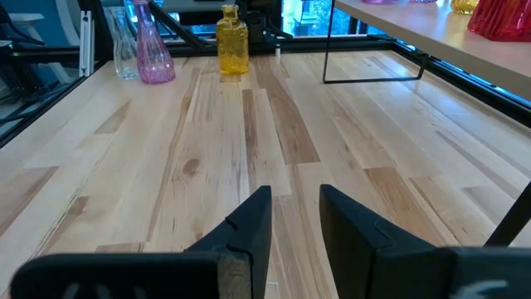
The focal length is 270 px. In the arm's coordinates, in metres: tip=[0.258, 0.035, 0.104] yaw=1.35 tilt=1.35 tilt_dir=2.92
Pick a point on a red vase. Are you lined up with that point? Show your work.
Red vase: pixel (500, 21)
Going straight down, the gripper lands: below the image
Gap right in the image: about 0.173 m
Gap up in the image: about 0.153 m
Image right, in the arm's axes = (cos(yaw), sin(yaw)) = (cos(1.35), sin(1.35)) = (0.219, 0.976)
Image up, in the arm's axes = (-sin(yaw), cos(yaw)) = (-0.976, 0.219)
Move = gap right * image right + gap up * image up = 0.173 * (0.219, 0.976) + 0.153 * (-0.976, 0.219) = (-0.111, 0.202) m
New position = tip + move = (0.258, 0.035) + (-0.111, 0.202) = (0.147, 0.237) m
Length of the move = sqrt((-0.111)^2 + 0.202^2) = 0.230 m
Lined up (within 0.02 m)? 0.230 >= 0.02, so no
